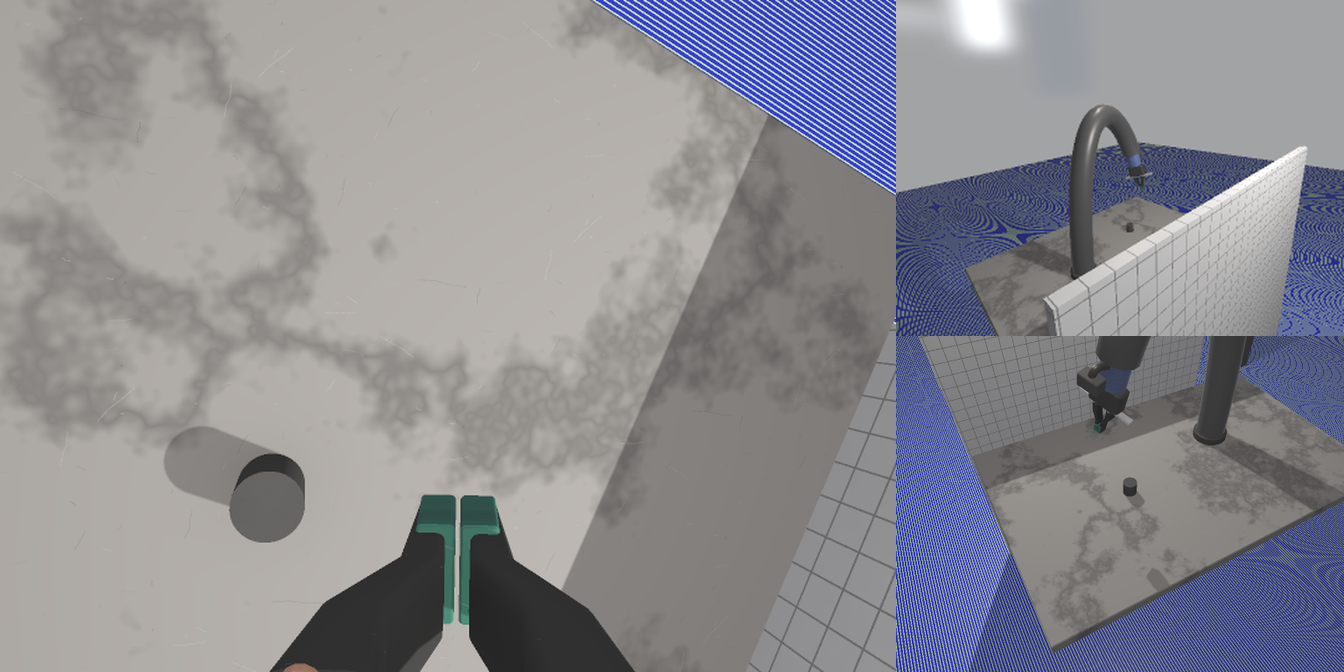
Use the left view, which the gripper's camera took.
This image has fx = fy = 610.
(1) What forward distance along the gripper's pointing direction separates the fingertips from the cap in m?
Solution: 0.134
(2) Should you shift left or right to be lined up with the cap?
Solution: left
